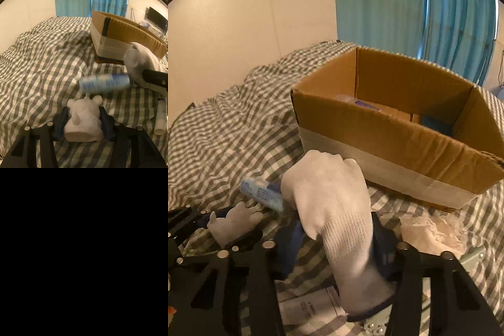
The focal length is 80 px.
Checking: how far is the figurine at (85, 120) from my camera right now, in m?
=> 0.076 metres
For this image, determine the depth of the surface at (66, 50). Answer in m.
=> 0.179 metres
How far back from the lens is the surface at (98, 91), in m?
=> 0.117 metres
